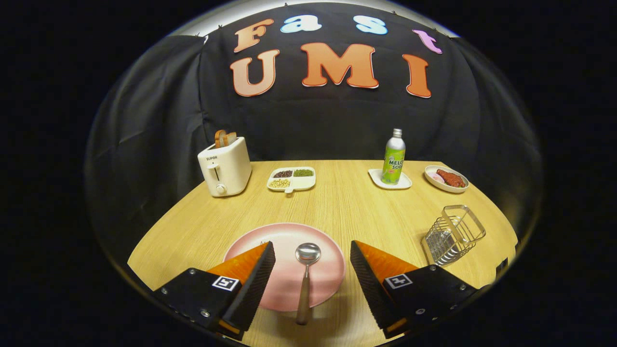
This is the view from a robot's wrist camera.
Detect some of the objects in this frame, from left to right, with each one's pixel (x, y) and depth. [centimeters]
1. bread slice: [220, 134], 44.9 cm
2. white toaster: [226, 170], 41.4 cm
3. orange letter: [242, 86], 63.1 cm
4. pink plate: [281, 292], 17.5 cm
5. white divided tray: [303, 183], 48.6 cm
6. metal spoon: [308, 253], 24.0 cm
7. green soda bottle: [395, 148], 40.0 cm

